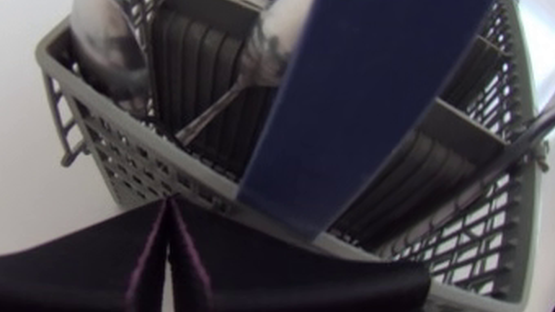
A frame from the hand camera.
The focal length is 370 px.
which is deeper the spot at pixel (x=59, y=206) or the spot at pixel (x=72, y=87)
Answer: the spot at pixel (x=59, y=206)
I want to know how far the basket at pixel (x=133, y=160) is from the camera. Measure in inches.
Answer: 4.9 in
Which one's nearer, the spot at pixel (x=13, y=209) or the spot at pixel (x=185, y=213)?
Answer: the spot at pixel (x=185, y=213)
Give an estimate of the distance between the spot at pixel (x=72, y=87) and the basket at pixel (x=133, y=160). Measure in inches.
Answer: 1.3 in
